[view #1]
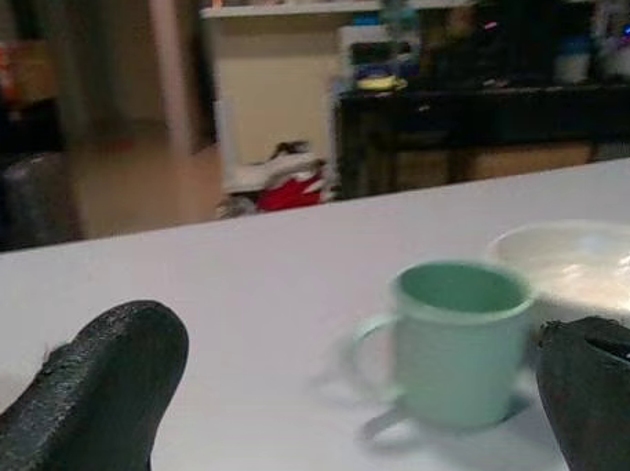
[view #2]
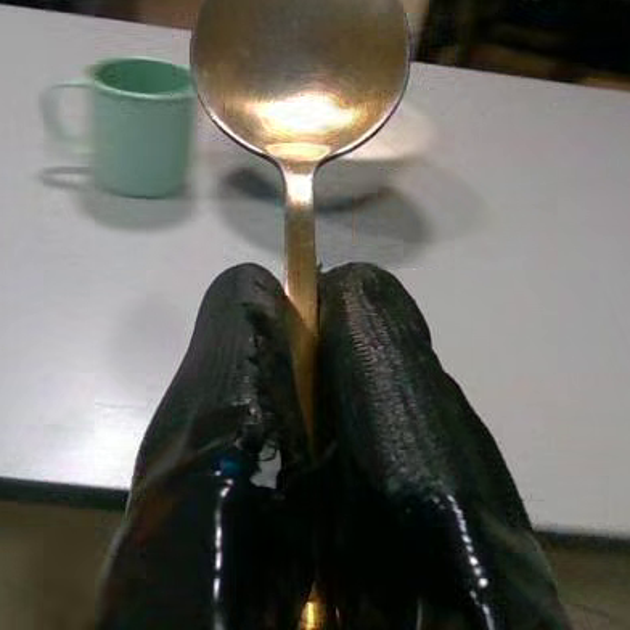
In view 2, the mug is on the left.
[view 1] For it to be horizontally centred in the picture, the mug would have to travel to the left.
